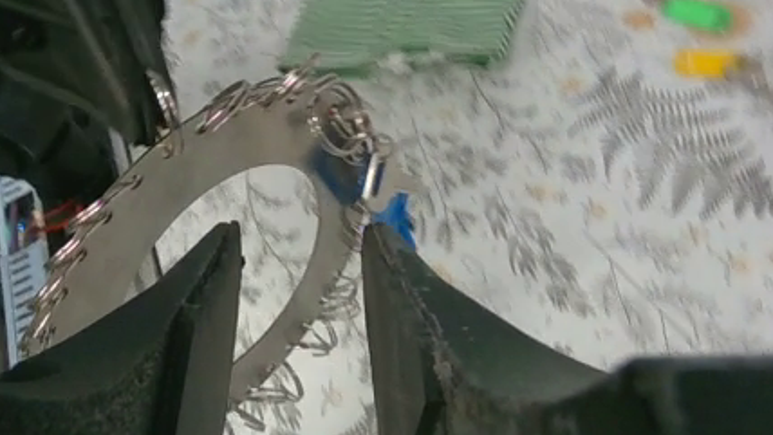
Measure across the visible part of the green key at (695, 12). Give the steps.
Actual size ≈ 4.8 cm
Opposite edges: (664, 3), (729, 22)
Apparent size = sqrt((729 - 664)^2 + (22 - 3)^2) = 68 px
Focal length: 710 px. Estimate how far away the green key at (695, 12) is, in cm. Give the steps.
Distance from the camera = focal length * actual size / apparent size = 710 * 4.8 / 68 = 50.1 cm
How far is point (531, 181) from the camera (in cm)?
50.2
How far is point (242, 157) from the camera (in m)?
0.20
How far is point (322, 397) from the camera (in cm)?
45.9
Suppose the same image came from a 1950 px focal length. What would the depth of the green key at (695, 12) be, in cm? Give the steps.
Distance from the camera = focal length * actual size / apparent size = 1950 * 4.8 / 68 = 137.6 cm
